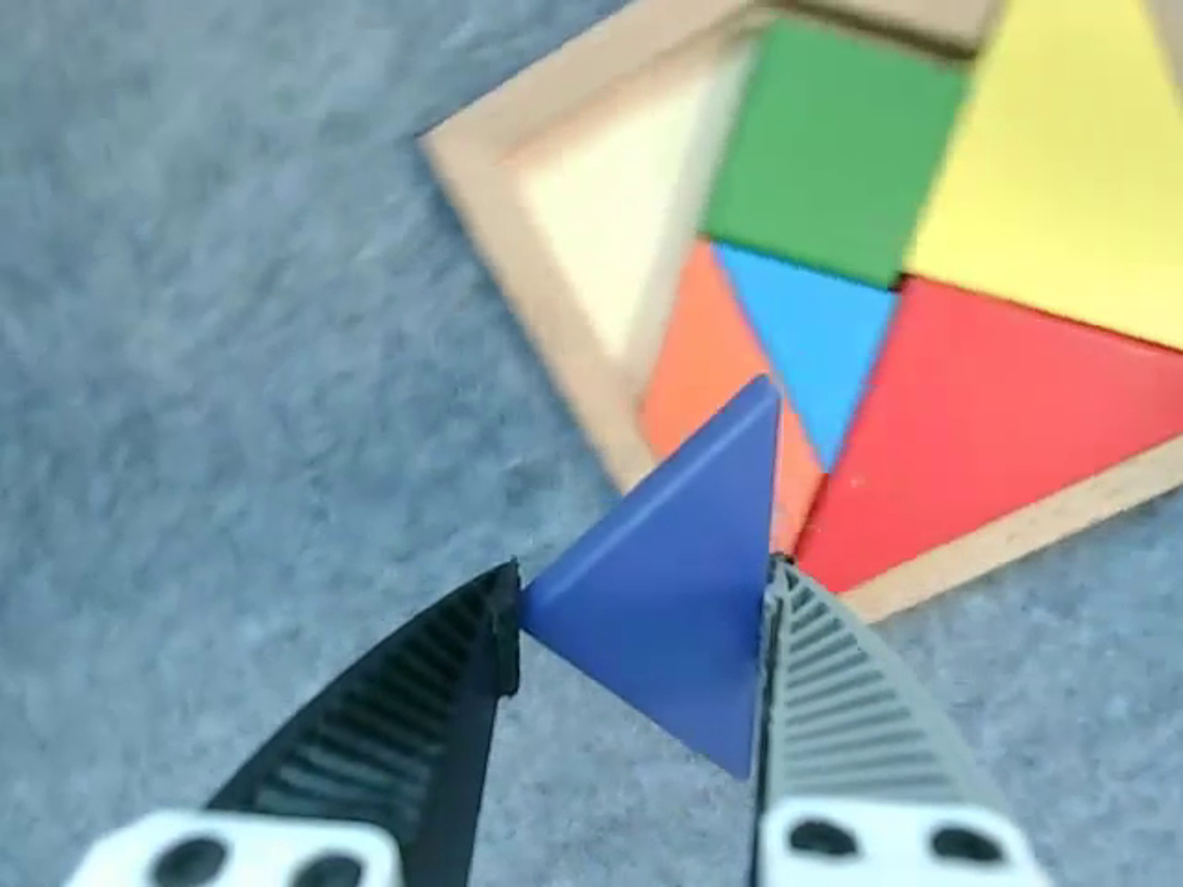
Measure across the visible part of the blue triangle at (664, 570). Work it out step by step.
Actual size ≈ 3.2 cm
Opposite edges: (554, 561), (766, 579)
Size in the image = √((766 - 554)² + (579 - 561)²) = 213 px
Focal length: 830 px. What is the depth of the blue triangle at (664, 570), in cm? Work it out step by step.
Depth = focal length · actual size / size in the image = 830 · 3.2 / 213 = 12.5 cm
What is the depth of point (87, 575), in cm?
18.4
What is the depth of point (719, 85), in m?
0.14
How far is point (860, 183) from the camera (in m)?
0.14
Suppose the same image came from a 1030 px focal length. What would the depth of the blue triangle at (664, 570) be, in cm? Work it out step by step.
Depth = focal length · actual size / size in the image = 1030 · 3.2 / 213 = 15.5 cm
